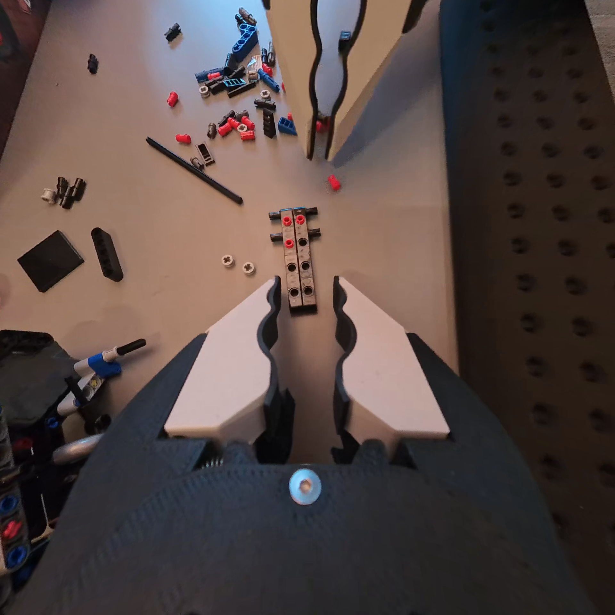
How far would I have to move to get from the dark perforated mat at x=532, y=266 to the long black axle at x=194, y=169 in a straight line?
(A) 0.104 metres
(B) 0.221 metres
B
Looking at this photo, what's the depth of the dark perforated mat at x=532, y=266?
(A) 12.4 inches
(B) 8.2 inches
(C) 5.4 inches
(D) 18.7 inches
C
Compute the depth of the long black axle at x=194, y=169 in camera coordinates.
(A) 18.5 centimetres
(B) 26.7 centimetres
A
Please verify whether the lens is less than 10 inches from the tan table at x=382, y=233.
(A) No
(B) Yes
B
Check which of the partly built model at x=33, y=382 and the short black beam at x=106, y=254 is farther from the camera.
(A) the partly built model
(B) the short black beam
B
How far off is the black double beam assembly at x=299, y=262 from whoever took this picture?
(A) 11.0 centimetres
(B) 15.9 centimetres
B
